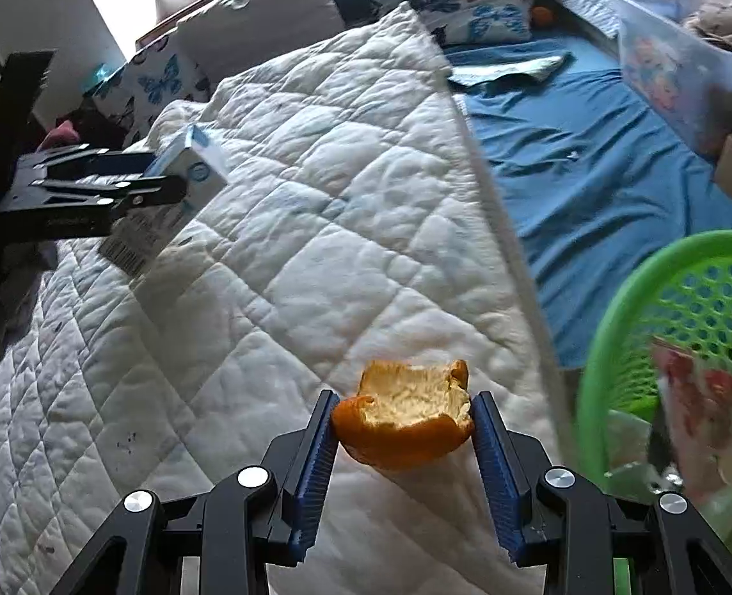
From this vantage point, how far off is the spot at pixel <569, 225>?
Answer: About 0.562 m
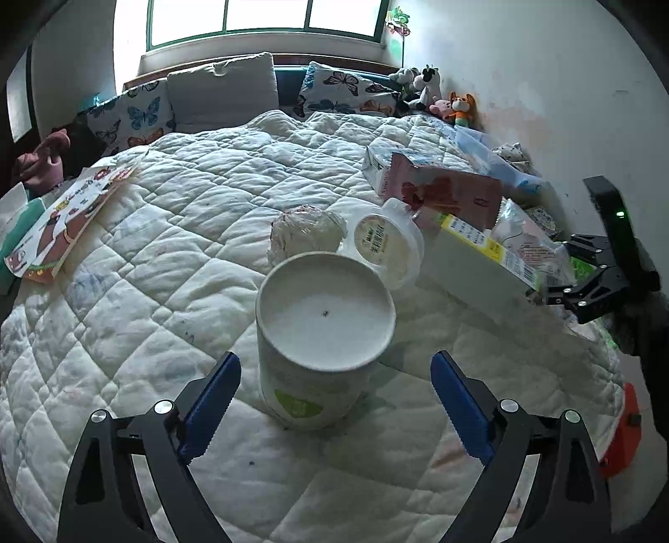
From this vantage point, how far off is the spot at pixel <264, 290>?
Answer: About 0.094 m
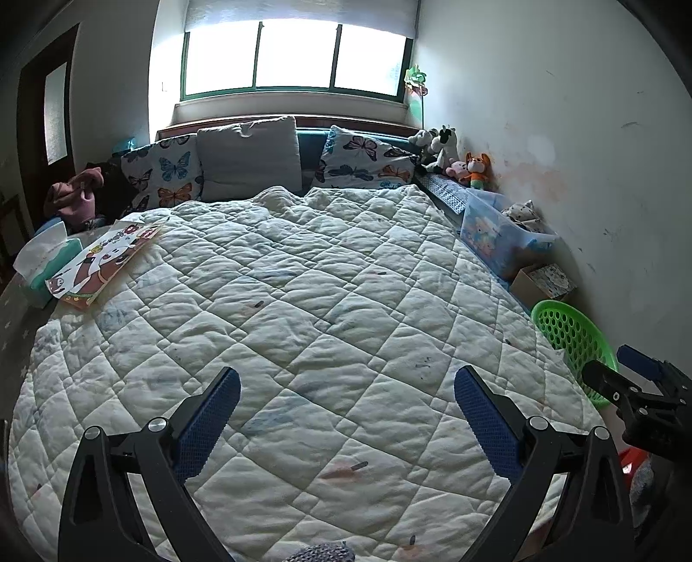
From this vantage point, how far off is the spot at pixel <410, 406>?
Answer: About 0.237 m
